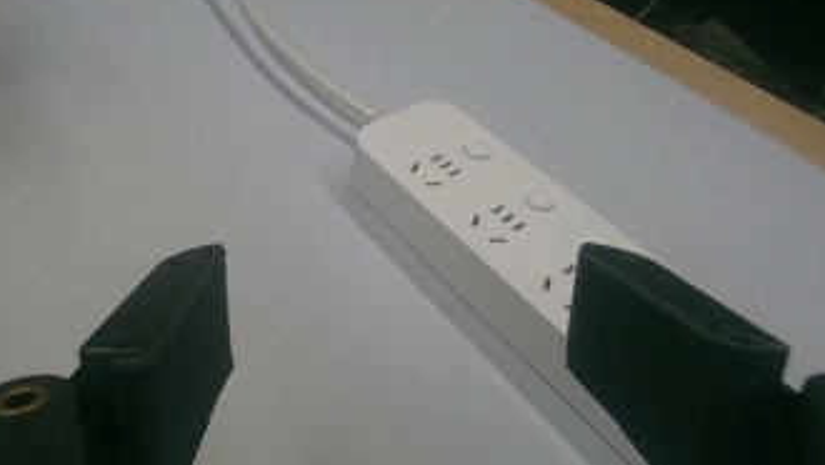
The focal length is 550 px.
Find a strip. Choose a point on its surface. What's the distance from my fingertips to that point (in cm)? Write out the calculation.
Where the fingertips would meet: at (382, 276), depth ≈ 11.2 cm
Strip: at (486, 213), depth ≈ 24.6 cm
Ahead = object depth - fingertip depth = 24.6 - 11.2 = 13.4 cm
Right of the fingertips ≈ 5.8 cm
Down from the fingertips ≈ -2.0 cm
Straight-line distance = √(ahead² + right² + down²) = √(13.4² + 5.8² + (-2.0)²) = 14.7 cm
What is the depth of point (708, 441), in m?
0.071
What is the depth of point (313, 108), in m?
0.339
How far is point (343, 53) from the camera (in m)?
0.384
